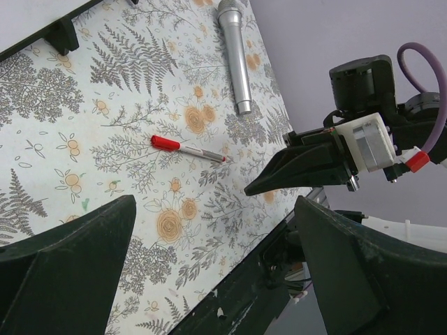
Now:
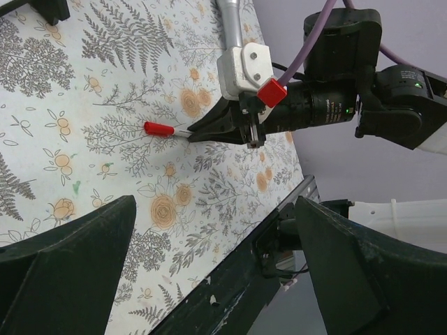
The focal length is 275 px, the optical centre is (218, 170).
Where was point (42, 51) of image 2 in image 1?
[54, 80]
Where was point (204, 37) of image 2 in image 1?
[207, 56]
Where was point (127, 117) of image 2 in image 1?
[133, 136]
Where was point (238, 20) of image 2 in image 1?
[240, 38]
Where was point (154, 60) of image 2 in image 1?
[158, 81]
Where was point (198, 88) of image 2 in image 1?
[202, 105]
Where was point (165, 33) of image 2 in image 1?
[169, 55]
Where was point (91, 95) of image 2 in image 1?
[99, 117]
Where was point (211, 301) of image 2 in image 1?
[219, 314]
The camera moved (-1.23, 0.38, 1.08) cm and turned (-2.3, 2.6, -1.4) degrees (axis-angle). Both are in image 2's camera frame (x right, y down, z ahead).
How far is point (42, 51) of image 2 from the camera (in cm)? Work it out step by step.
Same point in image 1: (54, 80)
Lens distortion: small
With the camera's turn undone = (54, 80) rotated by (2.3, -2.6, 1.4) degrees = (37, 60)
Disparity in y = 60 - 51 = 9 px, too small to triangulate
Depth by eye ≈ 25.2 cm
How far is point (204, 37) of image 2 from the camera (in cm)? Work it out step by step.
Same point in image 1: (207, 56)
Lens distortion: small
With the camera's turn undone = (207, 56) rotated by (2.3, -2.6, 1.4) degrees = (197, 42)
Disparity in x = 197 - 204 = -7 px, too small to triangulate
Depth by eye ≈ 47.5 cm
